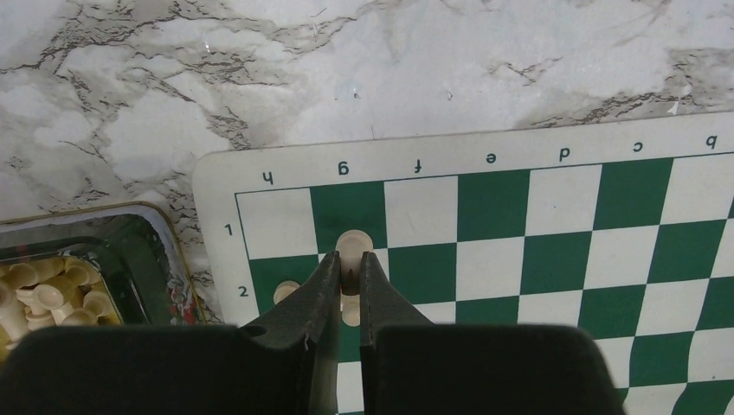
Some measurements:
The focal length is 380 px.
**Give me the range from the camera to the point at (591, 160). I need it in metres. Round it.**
0.19 m or so.

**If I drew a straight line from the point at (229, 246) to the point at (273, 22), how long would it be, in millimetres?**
Looks like 111 mm.

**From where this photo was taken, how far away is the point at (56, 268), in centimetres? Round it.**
It's about 19 cm away.

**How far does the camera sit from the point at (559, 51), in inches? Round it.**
Roughly 7 in from the viewpoint.

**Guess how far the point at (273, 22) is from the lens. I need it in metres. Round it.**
I'd estimate 0.16 m.

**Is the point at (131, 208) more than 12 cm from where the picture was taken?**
Yes.

